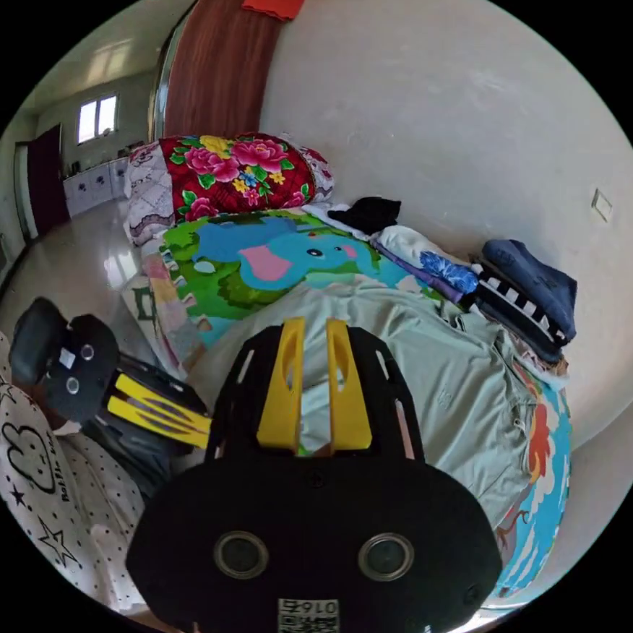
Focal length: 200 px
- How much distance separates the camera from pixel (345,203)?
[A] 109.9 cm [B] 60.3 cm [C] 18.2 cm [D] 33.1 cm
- A
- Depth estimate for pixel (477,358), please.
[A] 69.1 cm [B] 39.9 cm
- B
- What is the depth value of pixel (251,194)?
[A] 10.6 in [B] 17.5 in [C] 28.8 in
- C
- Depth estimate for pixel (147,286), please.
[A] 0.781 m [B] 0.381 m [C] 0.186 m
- B
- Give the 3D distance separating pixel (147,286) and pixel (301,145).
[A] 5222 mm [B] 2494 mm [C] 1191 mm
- C
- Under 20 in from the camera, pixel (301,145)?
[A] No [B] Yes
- A
